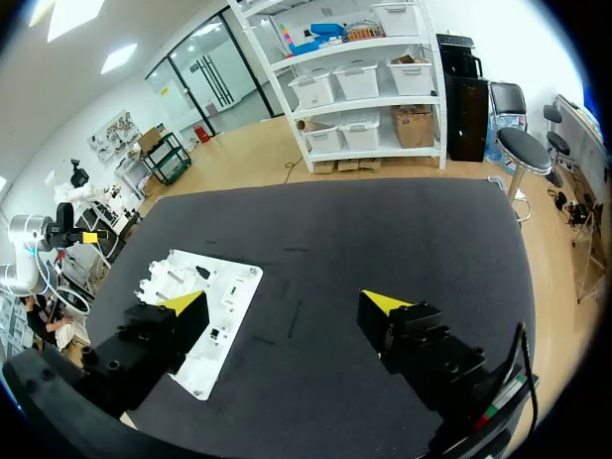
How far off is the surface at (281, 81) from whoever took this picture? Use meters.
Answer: about 2.300 meters
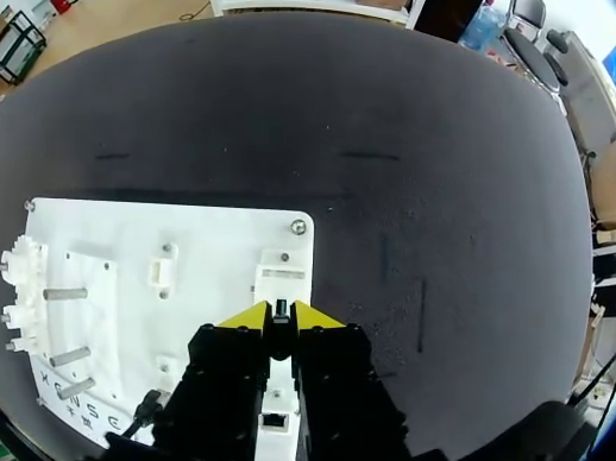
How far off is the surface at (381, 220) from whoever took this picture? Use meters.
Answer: about 0.169 meters
